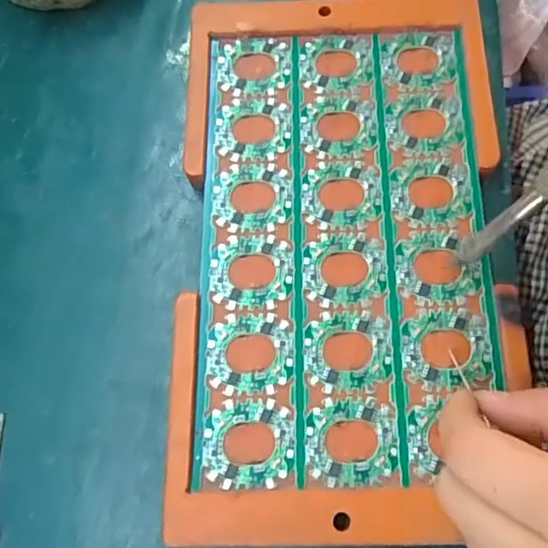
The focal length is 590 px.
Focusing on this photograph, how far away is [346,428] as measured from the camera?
23.1cm

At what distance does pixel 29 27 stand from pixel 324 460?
0.257 metres

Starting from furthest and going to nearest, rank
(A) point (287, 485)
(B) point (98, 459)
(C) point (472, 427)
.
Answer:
(B) point (98, 459)
(A) point (287, 485)
(C) point (472, 427)

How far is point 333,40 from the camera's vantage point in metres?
0.276

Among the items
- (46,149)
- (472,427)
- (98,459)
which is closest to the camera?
(472,427)

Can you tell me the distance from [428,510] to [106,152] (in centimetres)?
21.0

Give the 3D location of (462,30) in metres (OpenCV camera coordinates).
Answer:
(0.092, -0.118, 0.271)

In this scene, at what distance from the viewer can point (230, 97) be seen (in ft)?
0.898

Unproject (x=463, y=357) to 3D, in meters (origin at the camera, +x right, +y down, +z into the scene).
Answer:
(0.076, 0.033, 0.234)

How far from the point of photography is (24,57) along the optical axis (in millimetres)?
300

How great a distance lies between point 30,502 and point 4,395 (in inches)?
1.73

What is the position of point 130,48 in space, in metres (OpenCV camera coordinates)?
(-0.073, -0.117, 0.299)

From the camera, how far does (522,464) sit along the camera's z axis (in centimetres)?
16.6

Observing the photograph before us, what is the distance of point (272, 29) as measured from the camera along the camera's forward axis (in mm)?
278

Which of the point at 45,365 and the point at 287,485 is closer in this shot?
the point at 287,485

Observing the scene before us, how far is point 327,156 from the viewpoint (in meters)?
0.262

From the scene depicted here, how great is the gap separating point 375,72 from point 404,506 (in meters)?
0.188

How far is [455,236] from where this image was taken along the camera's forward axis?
24.8 centimetres

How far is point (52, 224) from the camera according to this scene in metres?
0.273

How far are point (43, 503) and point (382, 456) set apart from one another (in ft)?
0.447

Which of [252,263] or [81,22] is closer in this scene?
[252,263]

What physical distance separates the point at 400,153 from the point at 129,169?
0.128 metres

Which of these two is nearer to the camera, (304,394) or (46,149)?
(304,394)
